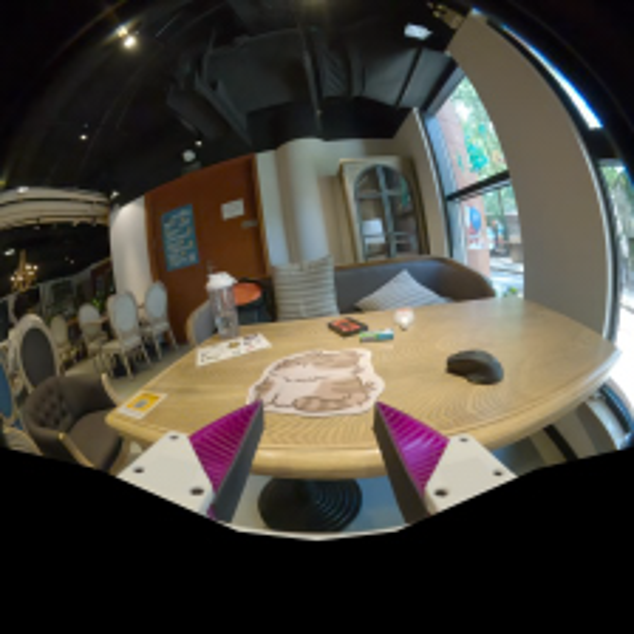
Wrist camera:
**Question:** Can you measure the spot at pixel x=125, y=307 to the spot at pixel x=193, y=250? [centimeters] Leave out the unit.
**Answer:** 124.5

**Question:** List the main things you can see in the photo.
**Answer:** There is a wooden table with a computer mouse, a patterned mat, a clear bottle and some small items on it, with chairs, a sofa with striped cushions, a door, a cabinet and a window around it.

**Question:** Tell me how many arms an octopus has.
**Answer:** An octopus has eight arms.

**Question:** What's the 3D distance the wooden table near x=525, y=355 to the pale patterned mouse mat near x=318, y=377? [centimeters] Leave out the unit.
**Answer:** 44.6

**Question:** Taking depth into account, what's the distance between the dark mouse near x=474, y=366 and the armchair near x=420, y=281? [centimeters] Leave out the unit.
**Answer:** 142.4

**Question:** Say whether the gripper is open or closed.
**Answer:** The gripper is open.

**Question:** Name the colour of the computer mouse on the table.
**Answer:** The computer mouse is black.

